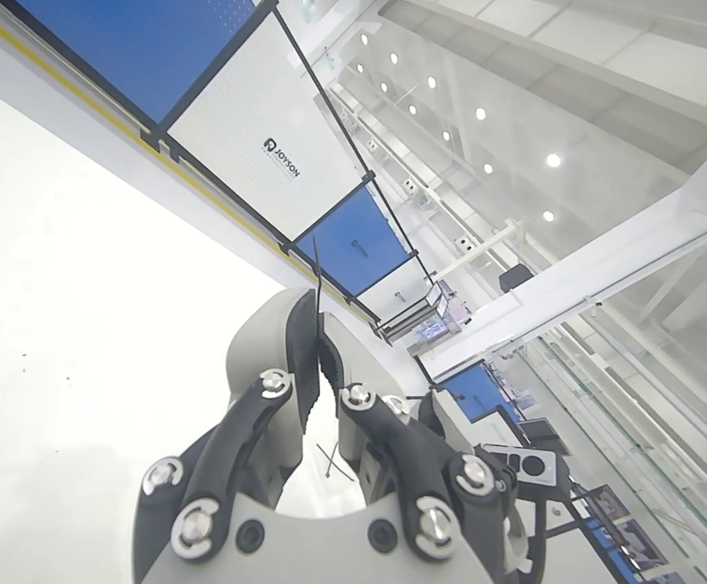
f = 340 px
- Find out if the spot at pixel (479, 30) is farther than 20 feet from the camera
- No
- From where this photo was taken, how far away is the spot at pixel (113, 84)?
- The spot at pixel (113, 84) sits about 5.6 feet away.
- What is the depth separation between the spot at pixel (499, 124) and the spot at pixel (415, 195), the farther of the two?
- Estimated 4.0 feet.
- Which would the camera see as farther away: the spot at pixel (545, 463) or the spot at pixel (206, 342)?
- The spot at pixel (206, 342) is further away.
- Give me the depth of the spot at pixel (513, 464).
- About 1.0 feet from the camera.
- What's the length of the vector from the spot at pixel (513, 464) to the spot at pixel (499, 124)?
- It comes to 16.8 feet.
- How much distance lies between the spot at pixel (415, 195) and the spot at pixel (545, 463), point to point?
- It's about 19.0 feet.
